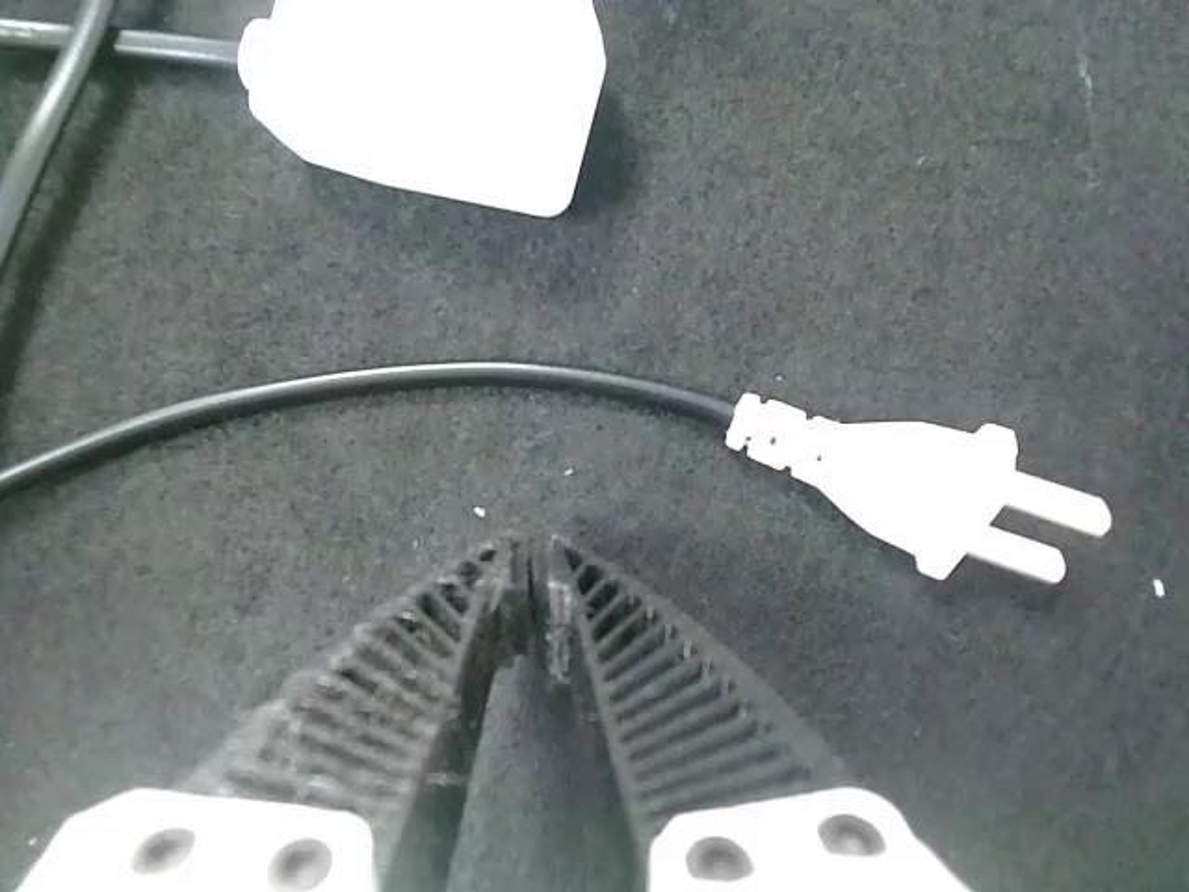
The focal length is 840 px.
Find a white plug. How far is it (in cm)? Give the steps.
Location: (926, 487)
Opposite edges: (909, 552), (925, 423)
Apparent size = √((925 - 909)² + (552 - 423)²) = 130 px
Real size ≈ 2.0 cm
Distance from the camera = focal length · real size / apparent size = 840 · 2.0 / 130 = 12.9 cm
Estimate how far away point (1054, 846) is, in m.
0.127
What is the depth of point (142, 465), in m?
0.135
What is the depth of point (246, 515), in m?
0.134
